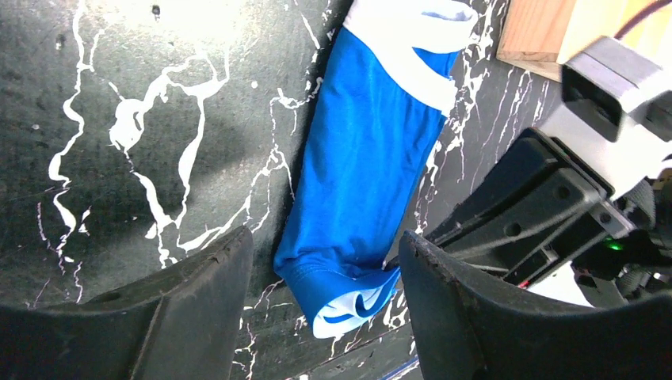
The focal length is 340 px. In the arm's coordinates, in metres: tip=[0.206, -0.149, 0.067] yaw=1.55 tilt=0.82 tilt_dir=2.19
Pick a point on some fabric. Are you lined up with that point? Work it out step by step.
Fabric: at (386, 100)
Where the gripper would land if lowered straight down: (260, 194)
Offset right in the picture ≈ 0.075 m
Offset up in the picture ≈ 0.045 m
Picture right, in the arm's axes = (cos(yaw), sin(yaw)) = (cos(1.55), sin(1.55)) = (0.021, 1.000)
Picture up, in the arm's axes = (-sin(yaw), cos(yaw)) = (-1.000, 0.021)
Move = offset right × picture right + offset up × picture up = 0.075 × (0.021, 1.000) + 0.045 × (-1.000, 0.021) = (-0.043, 0.076) m
New position = tip + move = (0.206, -0.149) + (-0.043, 0.076) = (0.163, -0.073) m
Distance to move = √((-0.043)² + 0.076²) = 0.087 m
Lined up (within 0.02 m)? 0.087 ≥ 0.02, so no
